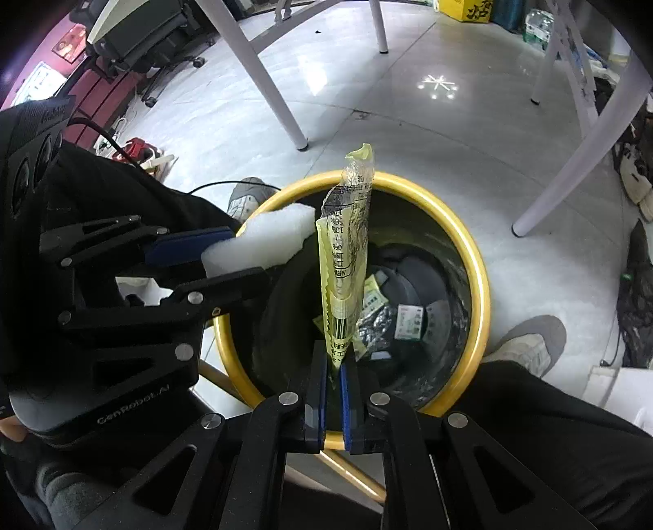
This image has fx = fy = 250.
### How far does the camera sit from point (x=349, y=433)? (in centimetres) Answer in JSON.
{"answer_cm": 6.9}

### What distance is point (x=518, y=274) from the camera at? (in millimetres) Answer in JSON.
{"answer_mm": 363}

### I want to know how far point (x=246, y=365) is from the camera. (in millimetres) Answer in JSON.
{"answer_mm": 222}

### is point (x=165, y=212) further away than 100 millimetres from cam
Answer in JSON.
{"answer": true}

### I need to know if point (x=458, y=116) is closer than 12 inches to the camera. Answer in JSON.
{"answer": false}

